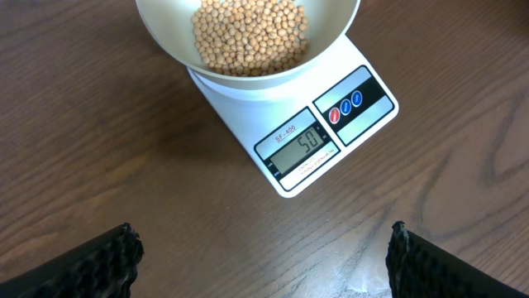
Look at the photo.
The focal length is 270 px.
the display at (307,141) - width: 2 centimetres.
